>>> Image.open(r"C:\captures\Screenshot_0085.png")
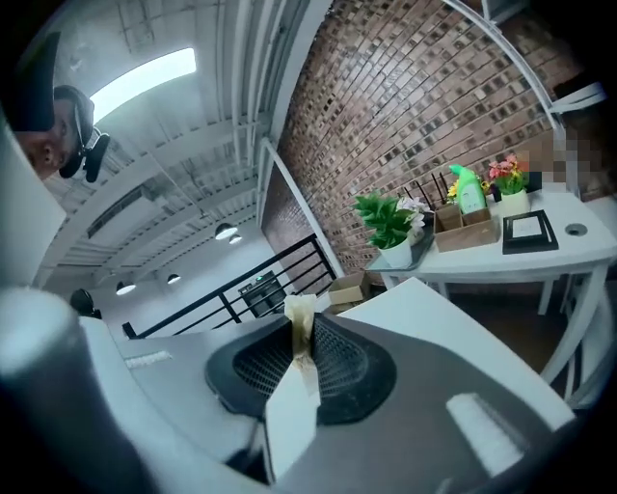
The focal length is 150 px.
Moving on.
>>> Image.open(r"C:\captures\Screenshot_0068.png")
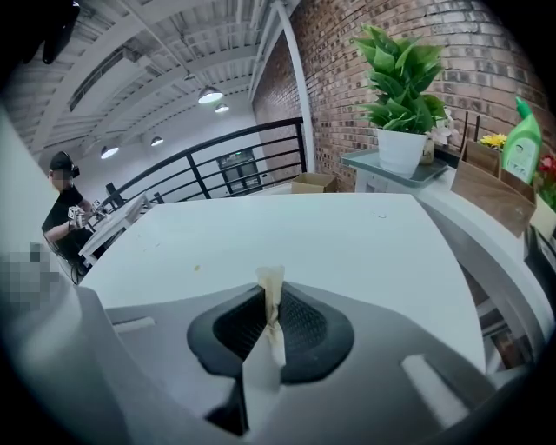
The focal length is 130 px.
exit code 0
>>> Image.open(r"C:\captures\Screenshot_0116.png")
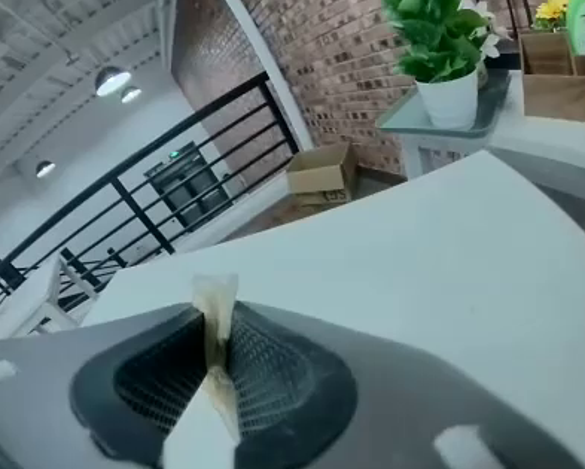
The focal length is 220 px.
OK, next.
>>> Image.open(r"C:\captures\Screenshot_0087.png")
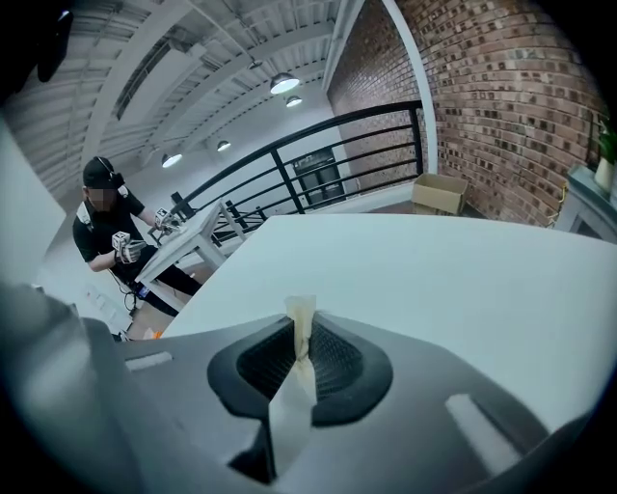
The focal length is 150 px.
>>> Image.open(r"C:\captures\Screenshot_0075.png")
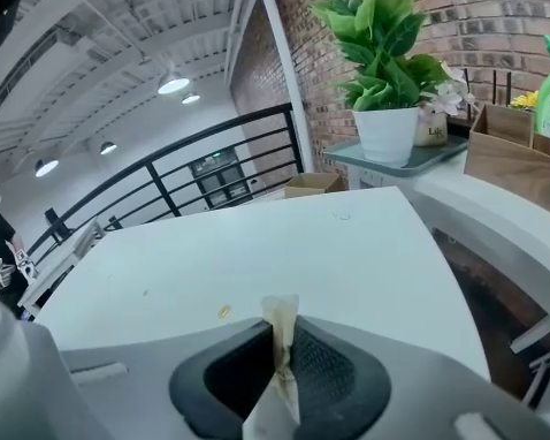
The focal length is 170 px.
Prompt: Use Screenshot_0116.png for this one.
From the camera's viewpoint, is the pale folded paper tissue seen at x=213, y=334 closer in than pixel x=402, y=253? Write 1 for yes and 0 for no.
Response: 1

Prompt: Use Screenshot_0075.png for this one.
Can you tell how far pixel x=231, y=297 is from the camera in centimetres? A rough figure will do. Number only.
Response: 14

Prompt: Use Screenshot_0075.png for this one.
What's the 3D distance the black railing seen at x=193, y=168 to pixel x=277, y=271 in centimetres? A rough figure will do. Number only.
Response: 657

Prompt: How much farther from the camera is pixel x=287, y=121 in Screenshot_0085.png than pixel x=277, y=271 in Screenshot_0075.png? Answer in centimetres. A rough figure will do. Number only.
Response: 125

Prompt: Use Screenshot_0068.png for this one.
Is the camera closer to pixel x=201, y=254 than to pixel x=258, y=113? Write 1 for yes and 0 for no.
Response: 1

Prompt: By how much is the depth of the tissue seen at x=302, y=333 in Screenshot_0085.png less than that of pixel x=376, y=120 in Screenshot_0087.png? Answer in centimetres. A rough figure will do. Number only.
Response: 177

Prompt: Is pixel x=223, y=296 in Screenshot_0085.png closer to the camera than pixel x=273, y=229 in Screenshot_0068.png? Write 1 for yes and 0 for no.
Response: 0

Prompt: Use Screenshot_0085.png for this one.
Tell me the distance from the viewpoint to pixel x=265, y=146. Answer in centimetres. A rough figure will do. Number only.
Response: 186

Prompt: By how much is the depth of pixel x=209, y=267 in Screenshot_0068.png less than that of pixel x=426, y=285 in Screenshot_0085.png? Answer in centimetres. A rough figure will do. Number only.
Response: 16

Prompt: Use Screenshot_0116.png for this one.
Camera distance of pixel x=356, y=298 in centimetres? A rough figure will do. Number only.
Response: 24

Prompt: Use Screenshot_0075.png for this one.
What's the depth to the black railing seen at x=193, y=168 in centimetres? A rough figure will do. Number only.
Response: 577

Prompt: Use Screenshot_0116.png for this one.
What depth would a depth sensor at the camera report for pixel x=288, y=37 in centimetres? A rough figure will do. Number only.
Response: 114

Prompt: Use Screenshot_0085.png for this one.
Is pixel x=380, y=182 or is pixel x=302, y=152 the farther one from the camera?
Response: pixel x=302, y=152

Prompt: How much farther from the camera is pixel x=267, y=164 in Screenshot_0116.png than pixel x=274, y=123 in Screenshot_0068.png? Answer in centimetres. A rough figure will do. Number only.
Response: 191

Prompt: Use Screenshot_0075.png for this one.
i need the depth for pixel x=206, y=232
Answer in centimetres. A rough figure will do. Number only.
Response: 25

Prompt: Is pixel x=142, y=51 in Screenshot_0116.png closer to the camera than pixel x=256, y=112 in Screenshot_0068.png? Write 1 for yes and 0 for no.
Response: 1

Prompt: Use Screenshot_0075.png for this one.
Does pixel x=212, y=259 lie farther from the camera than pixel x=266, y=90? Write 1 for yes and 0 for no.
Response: 0

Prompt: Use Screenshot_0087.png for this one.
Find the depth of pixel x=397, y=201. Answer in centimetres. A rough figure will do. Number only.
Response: 126

